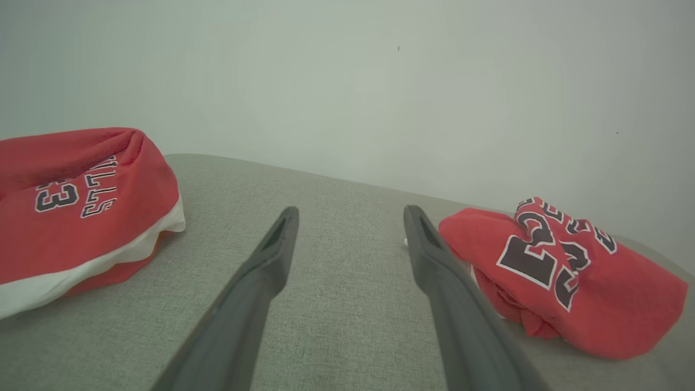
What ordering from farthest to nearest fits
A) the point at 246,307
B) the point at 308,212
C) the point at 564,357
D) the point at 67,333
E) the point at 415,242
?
the point at 308,212, the point at 564,357, the point at 67,333, the point at 415,242, the point at 246,307

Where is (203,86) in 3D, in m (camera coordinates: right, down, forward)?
(-0.319, -0.269, 0.576)

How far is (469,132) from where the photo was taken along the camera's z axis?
2.008ft

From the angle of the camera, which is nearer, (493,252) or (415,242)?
(415,242)

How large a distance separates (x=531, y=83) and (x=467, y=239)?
0.512 meters

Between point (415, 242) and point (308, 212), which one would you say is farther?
point (308, 212)

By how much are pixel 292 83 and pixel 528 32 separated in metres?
0.502

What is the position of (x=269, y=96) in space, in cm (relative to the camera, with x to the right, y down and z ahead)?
(-17.4, -24.8, 58.4)

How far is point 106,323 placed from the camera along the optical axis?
0.188 meters

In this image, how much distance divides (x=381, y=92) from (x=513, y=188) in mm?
419

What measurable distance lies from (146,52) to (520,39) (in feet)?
2.597

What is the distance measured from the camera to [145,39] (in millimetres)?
535

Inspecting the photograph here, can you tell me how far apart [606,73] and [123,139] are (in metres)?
0.860

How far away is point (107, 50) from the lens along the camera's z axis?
1.782ft

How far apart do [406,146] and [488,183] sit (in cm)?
23.7

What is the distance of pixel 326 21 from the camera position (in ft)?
1.710

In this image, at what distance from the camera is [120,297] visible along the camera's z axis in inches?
8.08

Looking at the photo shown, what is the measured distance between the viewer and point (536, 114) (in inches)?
23.25

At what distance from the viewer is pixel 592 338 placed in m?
0.215

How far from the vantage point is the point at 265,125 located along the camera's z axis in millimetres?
611

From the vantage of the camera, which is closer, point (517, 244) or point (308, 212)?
point (517, 244)

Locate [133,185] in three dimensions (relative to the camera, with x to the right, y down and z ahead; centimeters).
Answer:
(-16.3, -1.7, 19.6)

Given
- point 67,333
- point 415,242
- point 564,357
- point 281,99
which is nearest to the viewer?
point 415,242
